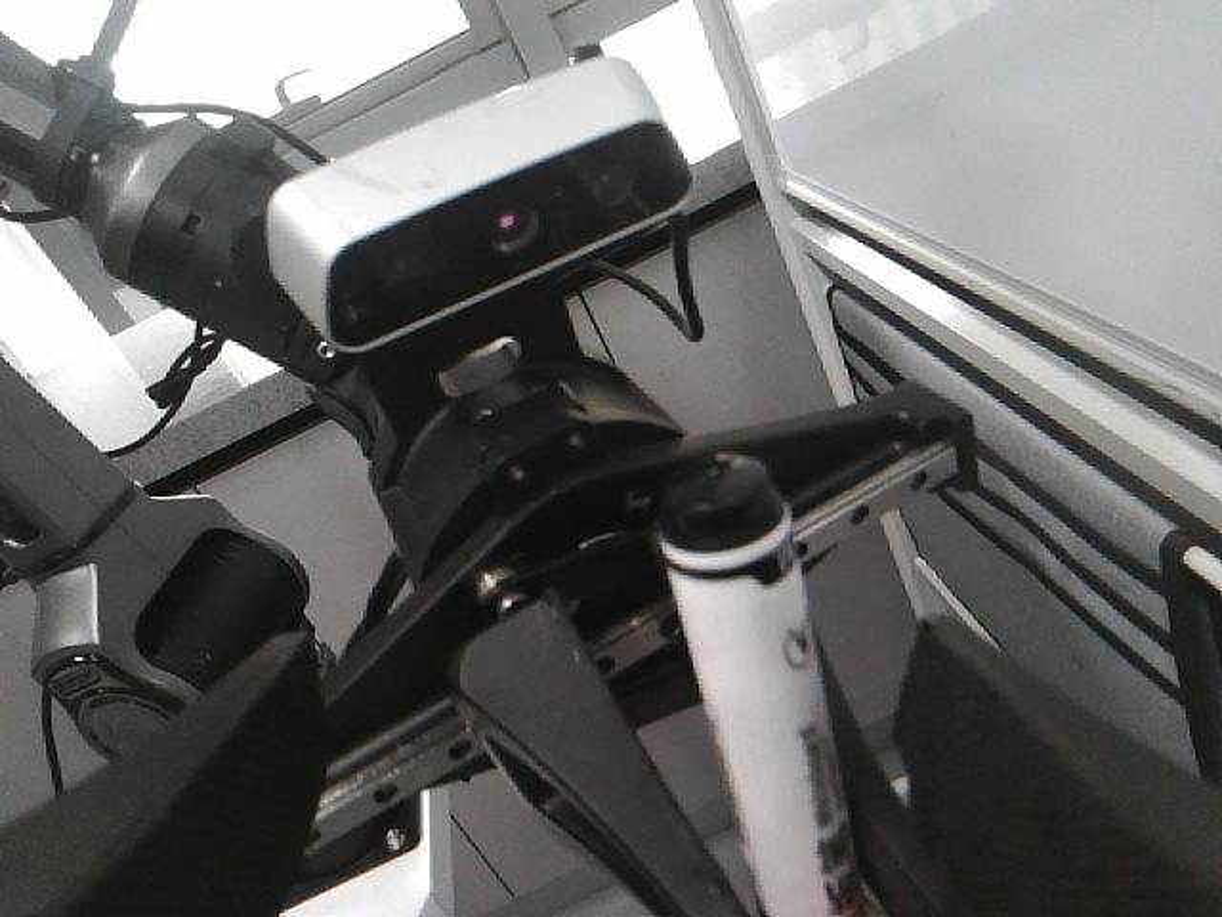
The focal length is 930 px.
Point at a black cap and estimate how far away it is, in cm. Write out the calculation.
Pixel: (722, 505)
Endpoints: (662, 530), (770, 481)
Span in pixels = √((770 − 662)² + (530 − 481)²) = 119 px
Physical span ≈ 1.3 cm
Depth = focal length × physical span ÷ span in pixels = 930 × 1.3 ÷ 119 = 10.2 cm
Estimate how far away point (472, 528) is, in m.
0.179
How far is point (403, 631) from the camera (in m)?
0.165
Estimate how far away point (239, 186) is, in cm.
27.1
